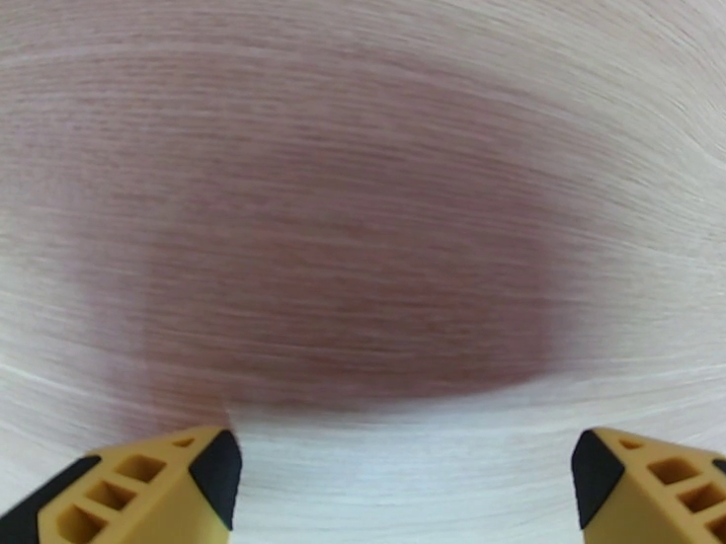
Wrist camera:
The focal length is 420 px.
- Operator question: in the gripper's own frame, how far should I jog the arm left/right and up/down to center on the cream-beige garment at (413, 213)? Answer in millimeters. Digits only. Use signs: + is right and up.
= 1, 50
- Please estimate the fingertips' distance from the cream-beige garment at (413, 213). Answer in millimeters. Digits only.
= 57
